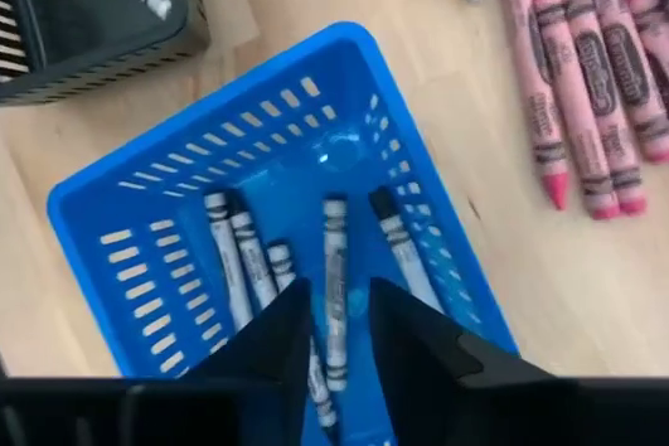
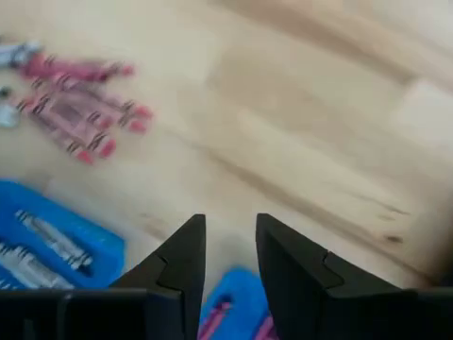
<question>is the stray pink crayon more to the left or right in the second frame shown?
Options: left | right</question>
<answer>left</answer>
